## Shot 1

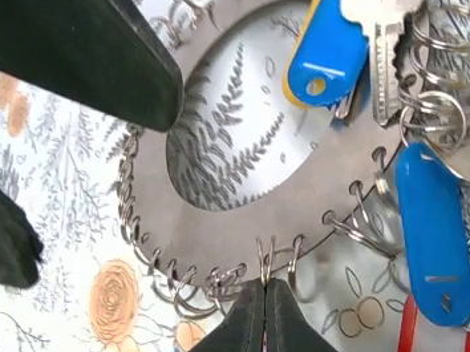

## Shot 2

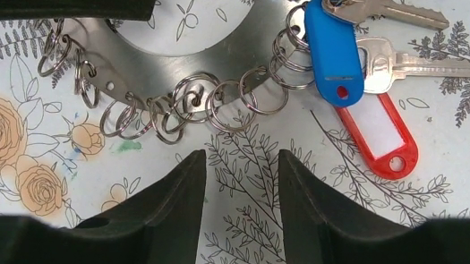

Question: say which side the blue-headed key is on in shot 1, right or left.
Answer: right

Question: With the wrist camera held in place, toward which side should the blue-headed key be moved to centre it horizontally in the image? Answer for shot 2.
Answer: left

